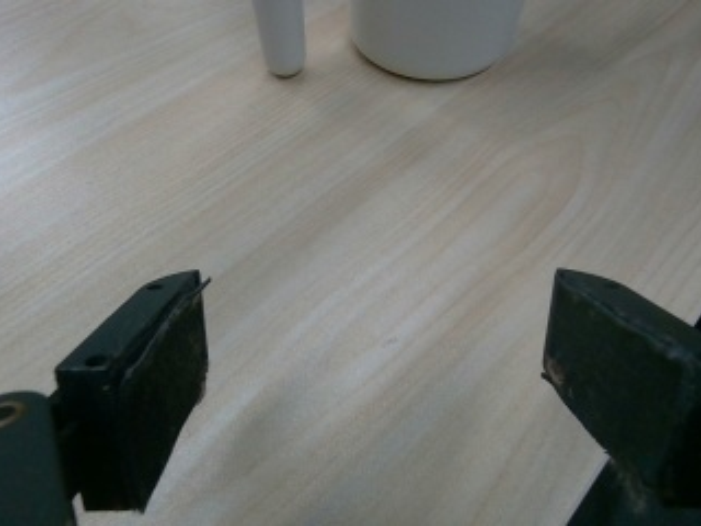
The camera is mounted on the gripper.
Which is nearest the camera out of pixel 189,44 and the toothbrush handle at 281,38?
The toothbrush handle at 281,38.
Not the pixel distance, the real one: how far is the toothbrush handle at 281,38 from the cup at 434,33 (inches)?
About 2.2 in.
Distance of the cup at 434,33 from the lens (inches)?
About 6.9 in.
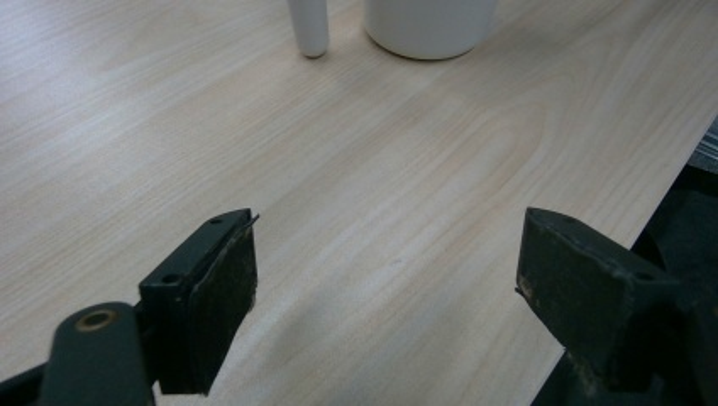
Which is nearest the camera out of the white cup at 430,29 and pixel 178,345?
Pixel 178,345.
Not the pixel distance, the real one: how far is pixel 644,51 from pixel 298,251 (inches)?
About 8.4 in.
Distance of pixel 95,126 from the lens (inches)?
About 6.8 in.
